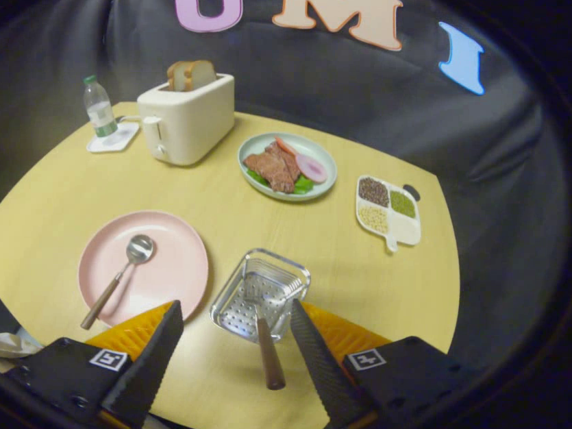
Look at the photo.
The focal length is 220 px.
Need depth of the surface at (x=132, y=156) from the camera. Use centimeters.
Maybe 41.0cm.
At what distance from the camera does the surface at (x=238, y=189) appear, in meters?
Roughly 0.401m.
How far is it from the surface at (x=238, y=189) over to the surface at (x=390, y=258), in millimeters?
Around 311mm, point to point.
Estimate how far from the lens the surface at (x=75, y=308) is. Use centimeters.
Looks like 19.8cm.
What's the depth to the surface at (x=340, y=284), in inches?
The depth is 12.7in.
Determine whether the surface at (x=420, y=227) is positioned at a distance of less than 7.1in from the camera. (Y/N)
N
